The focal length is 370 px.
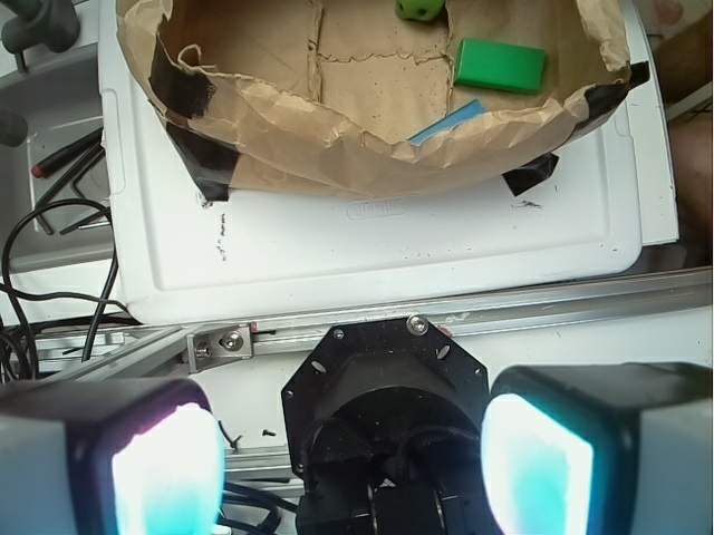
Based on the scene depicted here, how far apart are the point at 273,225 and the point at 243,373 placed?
12.1cm

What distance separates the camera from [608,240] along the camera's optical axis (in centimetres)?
31.1

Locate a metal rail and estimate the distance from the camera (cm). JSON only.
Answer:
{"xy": [537, 303], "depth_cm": 30.5}

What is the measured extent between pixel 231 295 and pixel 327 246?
8.7 cm

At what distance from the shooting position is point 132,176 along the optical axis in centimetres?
29.4

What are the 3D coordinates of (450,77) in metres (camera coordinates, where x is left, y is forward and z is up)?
(-0.094, 0.302, 0.165)

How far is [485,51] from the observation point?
283mm

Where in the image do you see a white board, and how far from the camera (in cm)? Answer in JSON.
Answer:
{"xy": [368, 256], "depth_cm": 30.1}

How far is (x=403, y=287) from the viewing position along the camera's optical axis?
301 mm

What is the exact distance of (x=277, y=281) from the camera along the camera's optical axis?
297 mm

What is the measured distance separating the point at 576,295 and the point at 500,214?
9.6cm

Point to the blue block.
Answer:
(446, 122)

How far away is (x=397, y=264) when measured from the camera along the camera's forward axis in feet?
0.99

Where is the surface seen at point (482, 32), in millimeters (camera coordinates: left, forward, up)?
(-121, 295, 202)

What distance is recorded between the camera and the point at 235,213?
0.30 m

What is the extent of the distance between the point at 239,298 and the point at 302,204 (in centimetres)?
9.2

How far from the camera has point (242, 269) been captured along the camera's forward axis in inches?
11.66
